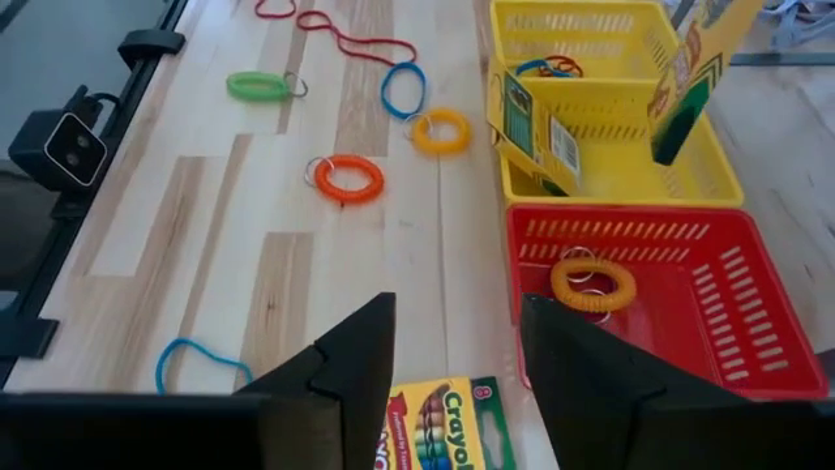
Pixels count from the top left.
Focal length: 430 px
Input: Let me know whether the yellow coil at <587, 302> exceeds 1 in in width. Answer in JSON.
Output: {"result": true}
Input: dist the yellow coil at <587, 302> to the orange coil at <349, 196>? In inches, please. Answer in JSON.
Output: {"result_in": 7.3}
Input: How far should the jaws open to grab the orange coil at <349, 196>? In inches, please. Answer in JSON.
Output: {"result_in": 2.1}
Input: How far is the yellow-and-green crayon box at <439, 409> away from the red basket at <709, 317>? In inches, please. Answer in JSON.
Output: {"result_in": 7.4}
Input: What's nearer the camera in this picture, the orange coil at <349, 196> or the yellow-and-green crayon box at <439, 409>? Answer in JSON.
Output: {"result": "yellow-and-green crayon box"}
